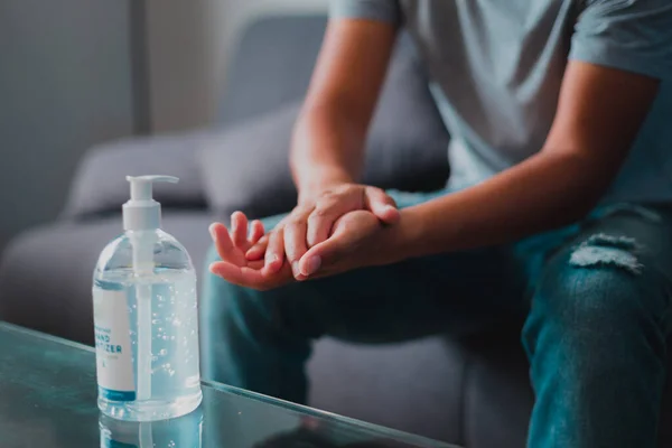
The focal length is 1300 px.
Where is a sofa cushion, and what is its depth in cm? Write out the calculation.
Position in the image: (388, 148)
Endpoints: (204, 179), (441, 121)
Span in the image = sqrt((441 - 204)^2 + (179 - 121)^2) = 244 px
Real span ≈ 35.6 cm
Depth = focal length * real span / span in the image = 1300 * 35.6 / 244 = 189.7 cm
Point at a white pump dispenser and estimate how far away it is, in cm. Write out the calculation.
Position in the image: (147, 317)
Endpoints: (142, 176), (149, 420)
Span in the image = sqrt((149 - 142)^2 + (420 - 176)^2) = 244 px
Real span ≈ 20.5 cm
Depth = focal length * real span / span in the image = 1300 * 20.5 / 244 = 109.2 cm
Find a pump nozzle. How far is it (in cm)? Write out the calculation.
Position in the image: (143, 203)
Endpoints: (134, 230), (152, 176)
Span in the image = sqrt((152 - 134)^2 + (230 - 176)^2) = 57 px
Real span ≈ 4.7 cm
Depth = focal length * real span / span in the image = 1300 * 4.7 / 57 = 107.2 cm
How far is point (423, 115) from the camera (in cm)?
186.6
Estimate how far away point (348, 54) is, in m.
1.496
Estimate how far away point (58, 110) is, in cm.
264.5
